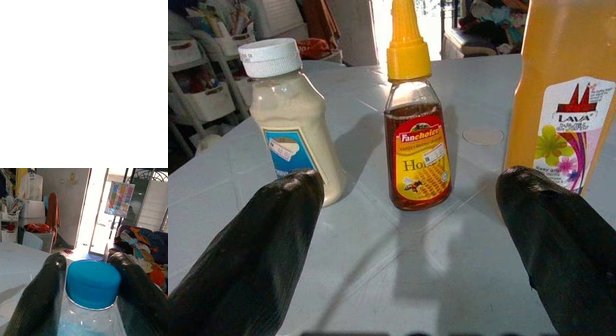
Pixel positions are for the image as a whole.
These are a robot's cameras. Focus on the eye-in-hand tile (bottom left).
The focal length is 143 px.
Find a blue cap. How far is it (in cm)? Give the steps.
Location: (92, 281)
Edge pixels: (66, 281), (118, 288)
Size in pixels = √((118 − 66)² + (288 − 281)²) = 52 px
True size ≈ 2.8 cm
Distance = focal length × true size / size in pixels = 143 × 2.8 / 52 = 7.7 cm
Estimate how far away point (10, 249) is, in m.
0.651
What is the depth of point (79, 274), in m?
0.072
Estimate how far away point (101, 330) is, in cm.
8.4
